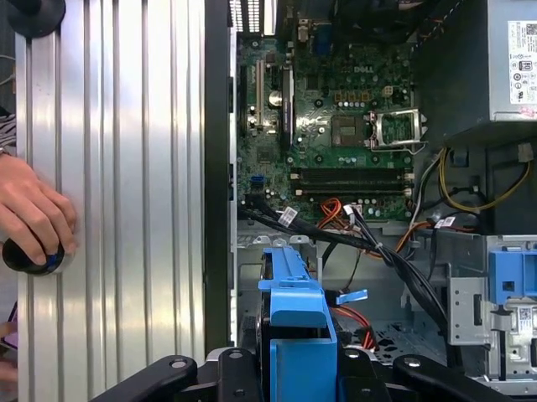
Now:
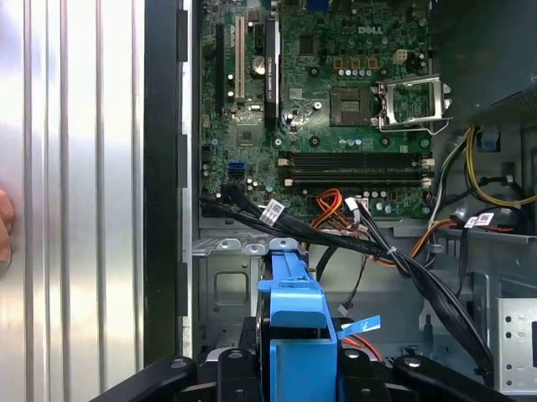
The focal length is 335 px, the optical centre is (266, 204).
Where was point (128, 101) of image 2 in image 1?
[168, 126]
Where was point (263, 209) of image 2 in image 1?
[280, 214]
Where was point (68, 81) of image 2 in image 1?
[119, 109]
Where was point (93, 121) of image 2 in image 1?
[140, 141]
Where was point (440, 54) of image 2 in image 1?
[420, 87]
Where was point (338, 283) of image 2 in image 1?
[338, 272]
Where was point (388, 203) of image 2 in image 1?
[378, 208]
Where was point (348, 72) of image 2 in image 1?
[346, 104]
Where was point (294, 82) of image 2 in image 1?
[303, 112]
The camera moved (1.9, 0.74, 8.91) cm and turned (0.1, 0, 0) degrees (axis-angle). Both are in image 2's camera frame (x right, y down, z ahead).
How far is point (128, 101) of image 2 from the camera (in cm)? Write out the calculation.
Match in image 1: (168, 126)
Lens distortion: small
Corrected for the turn = (168, 126) rotated by (-0.1, 0, 0) degrees = (168, 127)
Shift in x = 168 - 128 = 40 px
Pixels from centre = 168 - 266 = -98 px
Depth = (focal length * move right - pixels from centre * move ahead) / shift = (335 * 1.9 - (-98) * 8.91) / 40 = (636.5 - (-873.18)) / 40 = 1509.68 / 40 = 37.7 cm
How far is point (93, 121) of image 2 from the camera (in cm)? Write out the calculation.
Match in image 1: (140, 141)
Lens distortion: small
Corrected for the turn = (140, 141) rotated by (-0.1, 0, 0) degrees = (140, 142)
Shift in x = 140 - 93 = 47 px
Pixels from centre = 140 - 266 = -126 px
Depth = (focal length * move right - pixels from centre * move ahead) / shift = (335 * 1.9 - (-126) * 8.91) / 47 = (636.5 - (-1122.66)) / 47 = 1759.16 / 47 = 37.4 cm
